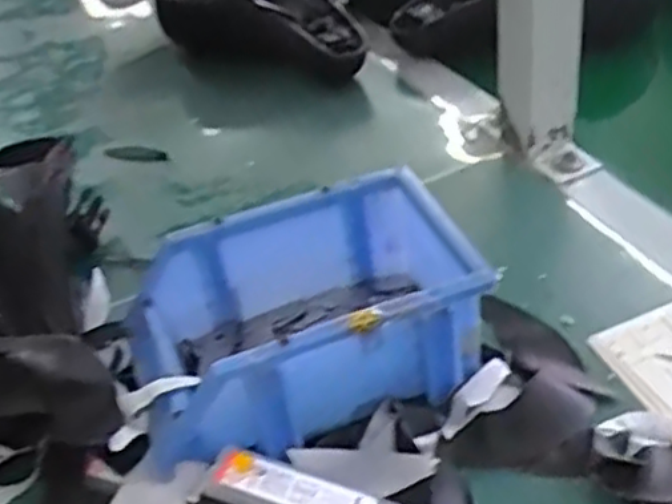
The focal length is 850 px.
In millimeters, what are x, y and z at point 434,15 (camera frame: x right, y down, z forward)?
(92, -221, 801)

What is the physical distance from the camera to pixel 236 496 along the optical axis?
0.396m

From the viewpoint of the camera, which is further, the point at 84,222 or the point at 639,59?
the point at 639,59

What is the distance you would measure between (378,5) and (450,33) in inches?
3.94

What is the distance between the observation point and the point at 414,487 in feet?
1.284

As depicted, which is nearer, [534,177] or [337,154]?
[534,177]

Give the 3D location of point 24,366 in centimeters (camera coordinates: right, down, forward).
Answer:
(-15.3, 5.7, 42.7)

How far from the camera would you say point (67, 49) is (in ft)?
3.455

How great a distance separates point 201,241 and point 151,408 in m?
0.103

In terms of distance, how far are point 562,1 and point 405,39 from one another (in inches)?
9.92

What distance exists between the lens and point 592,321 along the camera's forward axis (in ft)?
1.604

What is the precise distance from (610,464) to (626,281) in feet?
0.504

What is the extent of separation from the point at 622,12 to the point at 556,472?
523mm

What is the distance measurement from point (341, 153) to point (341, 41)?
101 mm

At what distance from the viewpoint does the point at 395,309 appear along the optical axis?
39.7cm

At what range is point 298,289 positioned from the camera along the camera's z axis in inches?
20.53

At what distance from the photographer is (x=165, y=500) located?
1.332 ft

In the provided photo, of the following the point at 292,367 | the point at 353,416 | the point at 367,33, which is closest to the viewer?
the point at 292,367

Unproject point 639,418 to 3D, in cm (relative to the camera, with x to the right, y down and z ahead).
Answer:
(14.9, 8.2, 40.8)

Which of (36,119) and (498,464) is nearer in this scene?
(498,464)

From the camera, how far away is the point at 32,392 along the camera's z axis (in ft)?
1.412

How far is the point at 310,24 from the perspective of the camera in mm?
803

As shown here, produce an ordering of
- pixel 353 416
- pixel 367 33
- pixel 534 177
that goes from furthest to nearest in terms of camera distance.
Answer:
pixel 367 33 > pixel 534 177 > pixel 353 416
